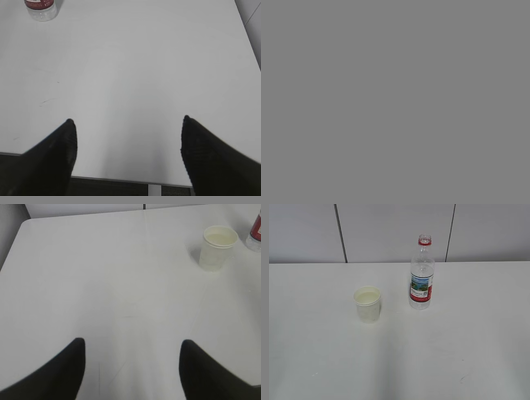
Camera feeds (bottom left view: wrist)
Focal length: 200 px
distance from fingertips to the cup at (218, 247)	36.9 centimetres
